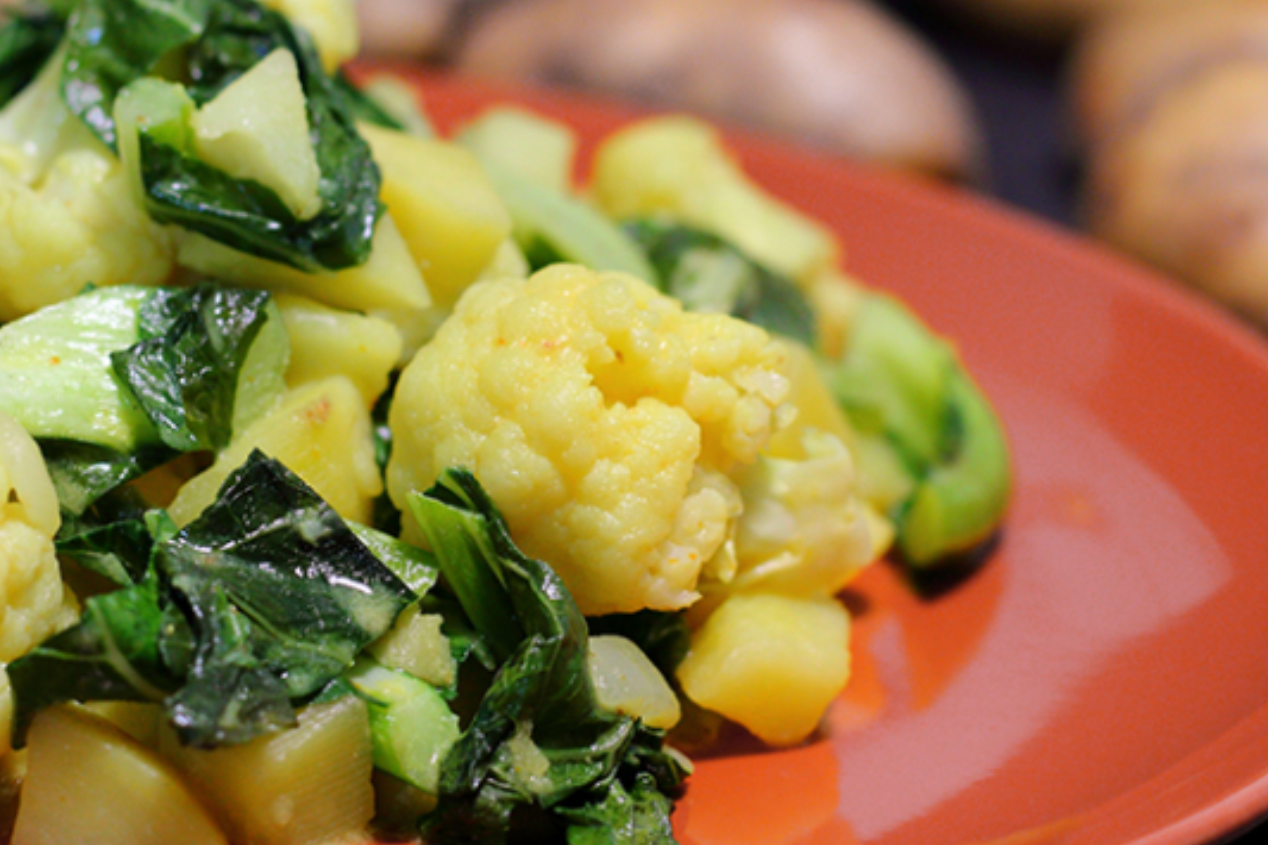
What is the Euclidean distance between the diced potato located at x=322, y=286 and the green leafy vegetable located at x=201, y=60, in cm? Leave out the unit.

3.3

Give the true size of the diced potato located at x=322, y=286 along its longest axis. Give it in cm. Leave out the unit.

2.7

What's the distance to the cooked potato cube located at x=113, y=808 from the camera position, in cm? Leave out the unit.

24.7

